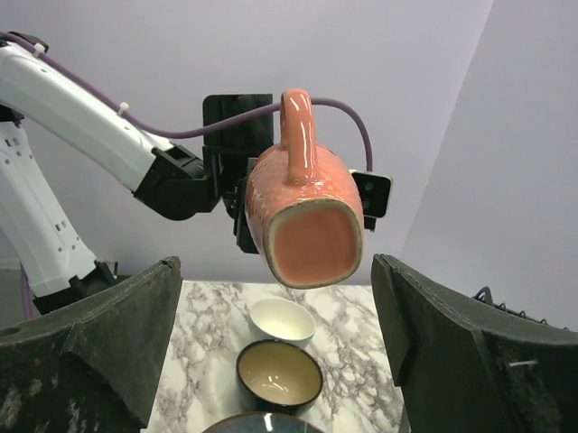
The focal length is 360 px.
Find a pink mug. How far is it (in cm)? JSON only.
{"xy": [303, 211], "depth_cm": 14.7}
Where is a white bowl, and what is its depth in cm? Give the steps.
Location: (275, 317)
Opposite edges: (249, 315), (316, 327)
Apparent span = √((316 - 249)² + (327 - 315)²) = 68 px
Real span ≈ 11.8 cm
Distance from the camera = focal length × real span / apparent span = 360 × 11.8 / 68 = 62.5 cm
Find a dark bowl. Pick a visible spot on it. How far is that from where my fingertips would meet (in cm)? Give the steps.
Where the fingertips would meet: pixel (277, 265), depth ≈ 14.9 cm
Dark bowl: pixel (280, 378), depth ≈ 52.7 cm
Forward = object depth - fingertip depth = 52.7 - 14.9 = 37.8 cm
Right of the fingertips ≈ -1.1 cm
Down from the fingertips ≈ 21.9 cm
Total distance = √(forward² + right² + down²) = √(37.8² + (-1.1)² + 21.9²) = 43.7 cm
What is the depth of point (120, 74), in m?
0.62
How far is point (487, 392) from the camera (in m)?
0.07
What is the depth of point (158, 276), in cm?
12.4
